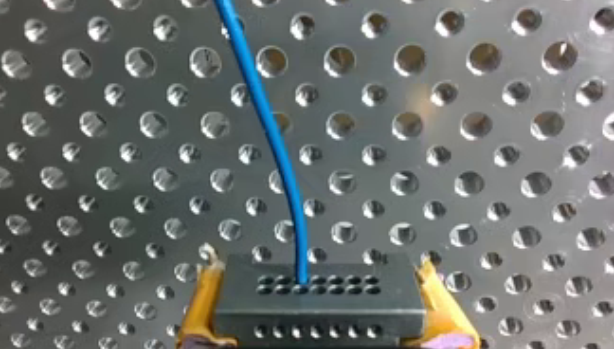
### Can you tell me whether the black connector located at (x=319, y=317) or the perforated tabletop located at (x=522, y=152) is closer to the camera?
the black connector

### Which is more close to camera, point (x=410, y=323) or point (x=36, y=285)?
point (x=410, y=323)

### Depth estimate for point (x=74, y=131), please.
0.189 m

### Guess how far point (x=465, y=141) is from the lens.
0.175 m

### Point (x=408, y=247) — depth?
0.197 m

